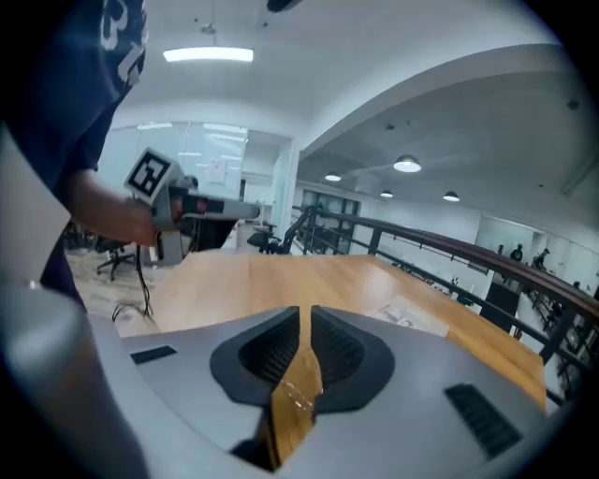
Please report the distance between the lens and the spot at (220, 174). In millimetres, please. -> 2226 millimetres.
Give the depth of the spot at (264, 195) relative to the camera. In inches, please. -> 200.6 inches.
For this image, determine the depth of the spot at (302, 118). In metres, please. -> 2.323 metres.
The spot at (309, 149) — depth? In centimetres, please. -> 241.2 centimetres.
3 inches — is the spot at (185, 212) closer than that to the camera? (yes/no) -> No.
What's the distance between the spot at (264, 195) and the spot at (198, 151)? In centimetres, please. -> 315.3 centimetres.
